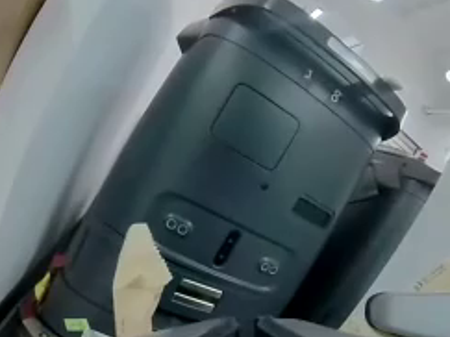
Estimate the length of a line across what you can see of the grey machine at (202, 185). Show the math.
Physical span ≈ 51.0 cm
Edges: (129, 139), (315, 257)
Span in pixels = √((315 − 129)² + (257 − 139)²) = 220 px
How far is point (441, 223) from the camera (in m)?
0.538
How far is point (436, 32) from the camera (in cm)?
463.3
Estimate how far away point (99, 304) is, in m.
0.550
